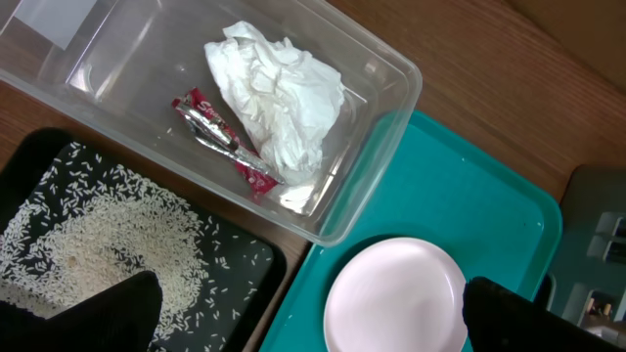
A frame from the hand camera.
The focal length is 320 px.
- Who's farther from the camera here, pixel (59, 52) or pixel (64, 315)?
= pixel (59, 52)
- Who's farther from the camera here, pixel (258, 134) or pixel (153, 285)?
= pixel (258, 134)
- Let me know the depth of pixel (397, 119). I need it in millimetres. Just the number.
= 288
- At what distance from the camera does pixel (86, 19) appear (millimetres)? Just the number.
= 301
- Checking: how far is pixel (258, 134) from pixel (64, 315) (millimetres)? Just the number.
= 265
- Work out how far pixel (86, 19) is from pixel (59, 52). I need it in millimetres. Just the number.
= 41
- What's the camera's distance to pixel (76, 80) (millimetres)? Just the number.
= 316
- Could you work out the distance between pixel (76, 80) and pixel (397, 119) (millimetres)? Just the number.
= 318
